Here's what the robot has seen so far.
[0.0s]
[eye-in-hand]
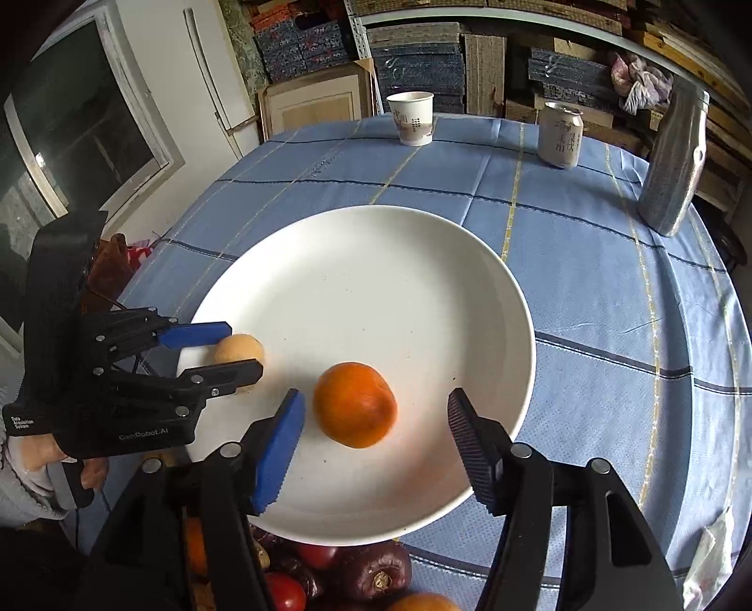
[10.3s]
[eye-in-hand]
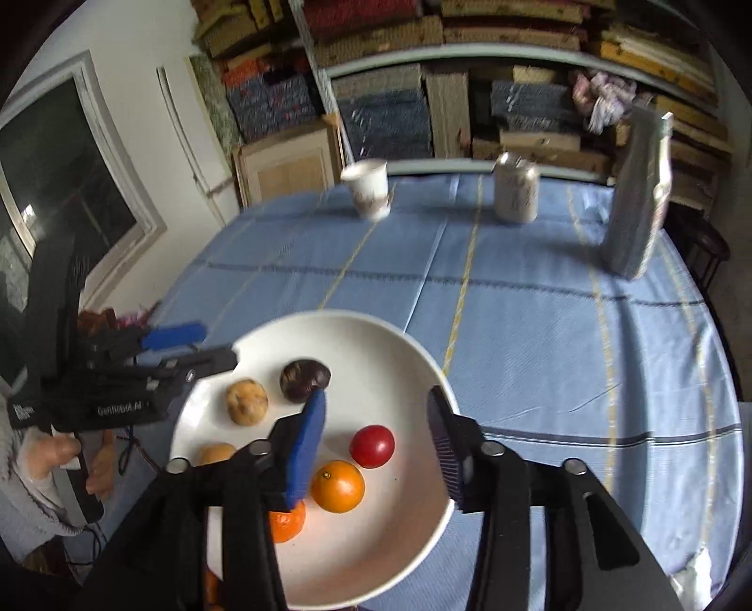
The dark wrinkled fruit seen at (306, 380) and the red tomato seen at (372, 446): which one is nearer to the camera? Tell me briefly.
The red tomato, by the look of it.
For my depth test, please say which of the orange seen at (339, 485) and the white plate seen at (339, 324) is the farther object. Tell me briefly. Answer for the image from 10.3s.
The white plate is further away.
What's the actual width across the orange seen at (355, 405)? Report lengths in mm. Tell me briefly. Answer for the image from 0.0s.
43 millimetres wide.
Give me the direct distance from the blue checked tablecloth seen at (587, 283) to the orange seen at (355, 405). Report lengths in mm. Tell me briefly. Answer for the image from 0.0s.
222 millimetres
